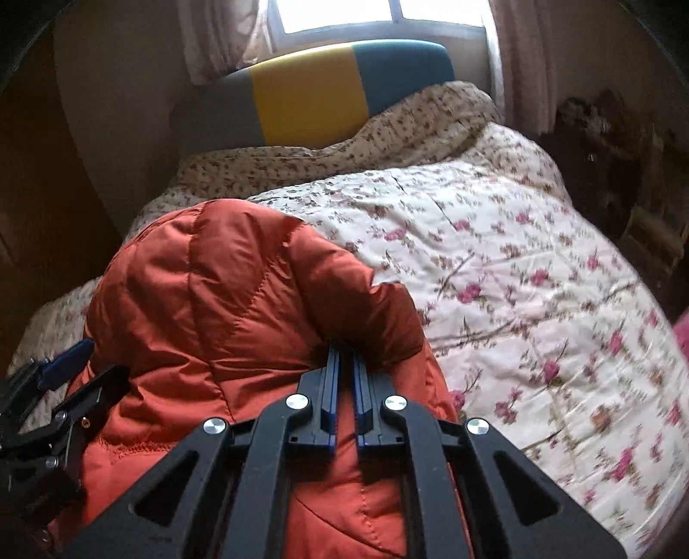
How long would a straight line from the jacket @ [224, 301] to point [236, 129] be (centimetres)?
95.0 centimetres or so.
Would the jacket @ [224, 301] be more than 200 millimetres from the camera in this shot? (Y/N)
N
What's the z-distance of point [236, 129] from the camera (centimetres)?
Somewhere near 78.4 centimetres.
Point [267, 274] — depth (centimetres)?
It's roughly 12.3 centimetres from the lens.
